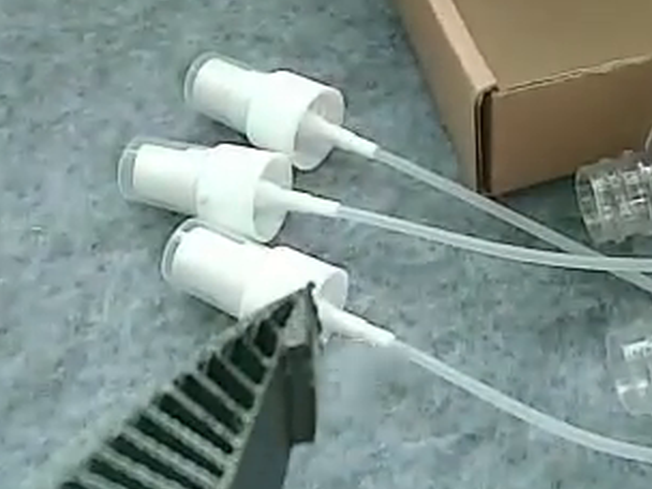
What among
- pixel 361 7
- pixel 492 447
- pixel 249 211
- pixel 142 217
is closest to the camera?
pixel 492 447

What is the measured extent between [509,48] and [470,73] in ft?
0.20

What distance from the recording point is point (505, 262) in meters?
0.23

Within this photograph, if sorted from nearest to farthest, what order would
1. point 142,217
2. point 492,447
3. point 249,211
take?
point 492,447 < point 249,211 < point 142,217

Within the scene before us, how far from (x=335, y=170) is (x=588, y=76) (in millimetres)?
74

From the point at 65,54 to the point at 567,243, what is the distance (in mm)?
161

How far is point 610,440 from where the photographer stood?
0.688 feet

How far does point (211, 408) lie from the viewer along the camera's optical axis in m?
0.11

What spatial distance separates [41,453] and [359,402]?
0.07 m

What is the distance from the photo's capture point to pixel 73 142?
0.27 metres

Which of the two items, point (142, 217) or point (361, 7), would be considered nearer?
point (142, 217)

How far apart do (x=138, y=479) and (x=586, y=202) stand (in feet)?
0.54

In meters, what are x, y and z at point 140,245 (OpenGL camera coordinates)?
(-0.048, 0.000, -0.253)

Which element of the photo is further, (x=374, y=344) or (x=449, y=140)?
(x=449, y=140)

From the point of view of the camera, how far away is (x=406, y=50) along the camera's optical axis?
0.28 meters

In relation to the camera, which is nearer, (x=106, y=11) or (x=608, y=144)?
(x=608, y=144)

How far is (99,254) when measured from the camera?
253mm

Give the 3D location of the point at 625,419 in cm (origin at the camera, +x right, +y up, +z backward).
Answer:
(6.5, -3.8, -21.2)

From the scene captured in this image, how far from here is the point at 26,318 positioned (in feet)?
0.81

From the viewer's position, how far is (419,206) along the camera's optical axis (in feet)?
0.81

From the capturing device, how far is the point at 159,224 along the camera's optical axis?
0.26 metres

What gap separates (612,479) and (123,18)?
19.6 cm

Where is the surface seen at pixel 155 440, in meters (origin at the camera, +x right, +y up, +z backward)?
(-0.018, -0.021, -0.104)
